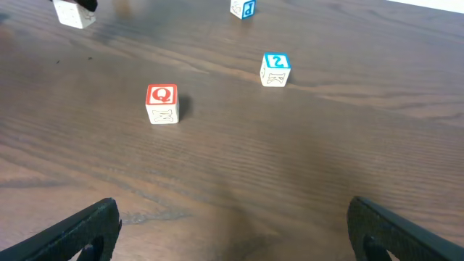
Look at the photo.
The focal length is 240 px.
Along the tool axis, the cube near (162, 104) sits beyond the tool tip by 0.151 meters.
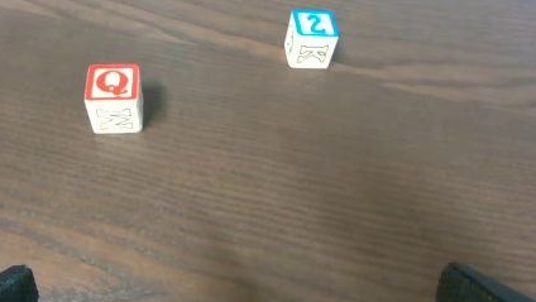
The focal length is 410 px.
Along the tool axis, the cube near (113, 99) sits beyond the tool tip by 0.151 meters.
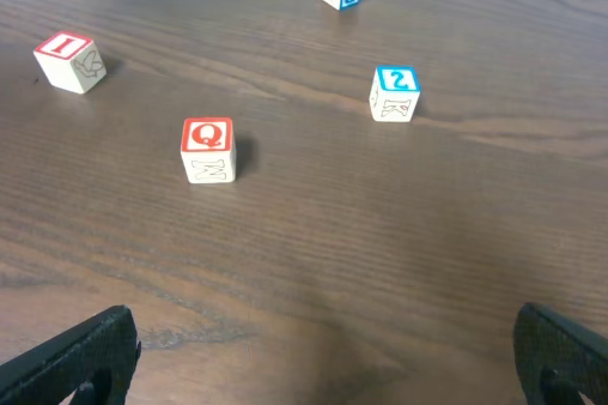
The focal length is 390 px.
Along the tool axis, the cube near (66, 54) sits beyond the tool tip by 0.220 meters.
